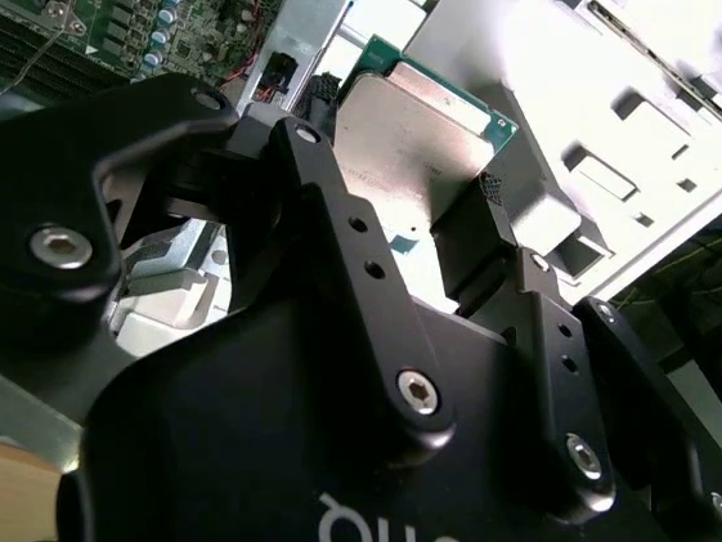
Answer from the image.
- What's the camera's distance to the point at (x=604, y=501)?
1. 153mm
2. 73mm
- 2
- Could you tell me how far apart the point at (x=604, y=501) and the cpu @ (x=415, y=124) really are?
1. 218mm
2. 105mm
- 2
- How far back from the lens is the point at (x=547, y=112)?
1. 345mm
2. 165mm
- 1
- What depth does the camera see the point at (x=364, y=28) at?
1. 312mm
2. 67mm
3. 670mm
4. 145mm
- 1
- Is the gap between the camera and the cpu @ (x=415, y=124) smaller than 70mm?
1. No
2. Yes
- 1
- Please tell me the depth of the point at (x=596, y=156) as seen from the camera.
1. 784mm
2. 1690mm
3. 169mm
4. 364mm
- 4
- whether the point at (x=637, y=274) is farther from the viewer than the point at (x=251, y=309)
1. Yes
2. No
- 1
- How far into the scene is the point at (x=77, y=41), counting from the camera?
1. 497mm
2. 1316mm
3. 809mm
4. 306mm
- 4
